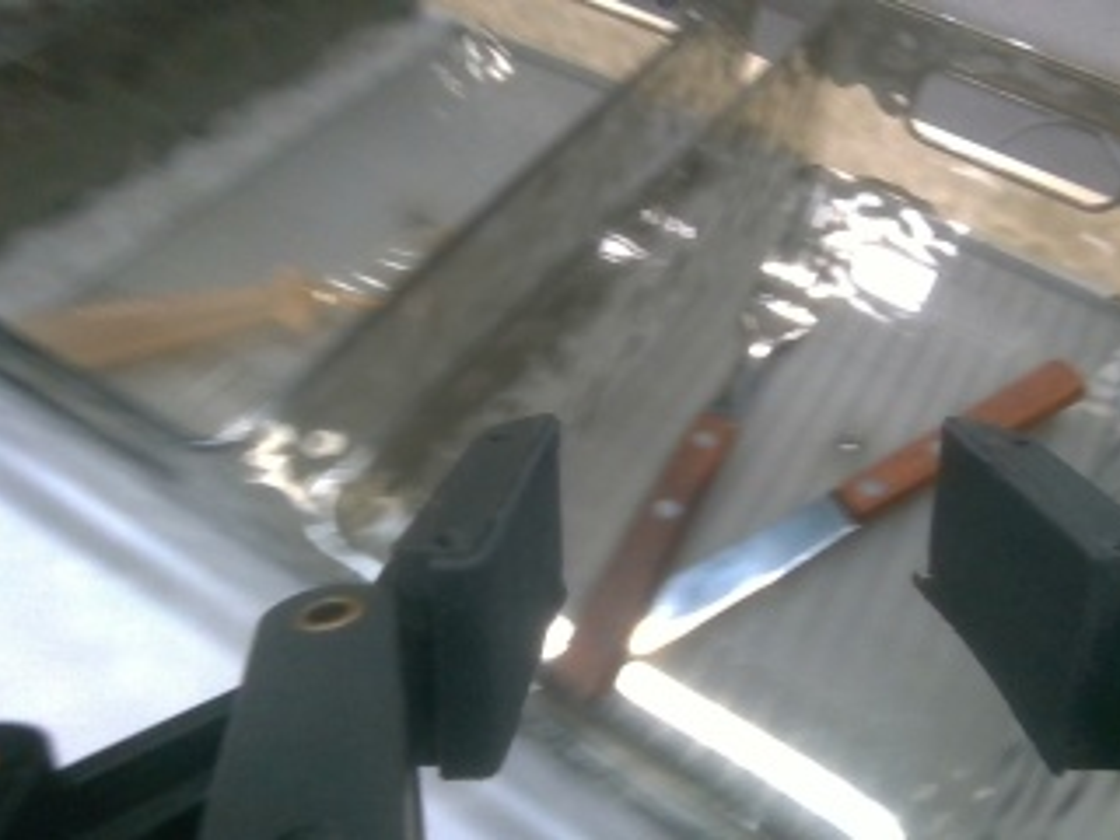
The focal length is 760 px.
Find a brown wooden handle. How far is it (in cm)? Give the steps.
Position in the image: (614, 607)
Edges: (621, 542), (671, 567)
Size in pixels = √((671 − 621)² + (567 − 542)²) = 56 px
Real size ≈ 1.6 cm
Depth = focal length × real size / size in pixels = 760 × 1.6 / 56 = 21.7 cm
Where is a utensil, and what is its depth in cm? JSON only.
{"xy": [778, 316], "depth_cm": 28.1}
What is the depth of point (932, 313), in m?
0.290
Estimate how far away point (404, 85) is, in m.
0.338
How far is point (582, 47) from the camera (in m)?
0.352
